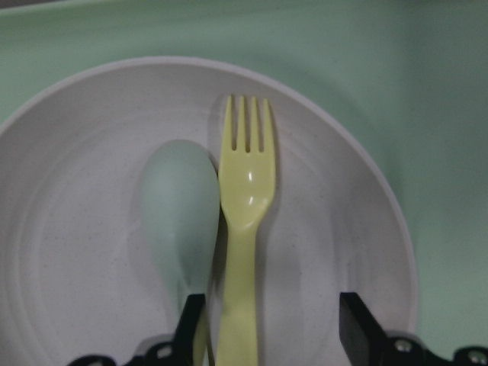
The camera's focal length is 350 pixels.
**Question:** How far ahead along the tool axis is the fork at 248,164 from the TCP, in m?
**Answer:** approx. 0.006 m

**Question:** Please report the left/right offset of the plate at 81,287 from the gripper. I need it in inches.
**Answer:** left 3.7 in

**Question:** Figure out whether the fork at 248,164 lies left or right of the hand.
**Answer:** left

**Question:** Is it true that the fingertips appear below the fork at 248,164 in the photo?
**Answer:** yes

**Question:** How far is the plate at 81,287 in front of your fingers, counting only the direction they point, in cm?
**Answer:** approx. 1.6 cm

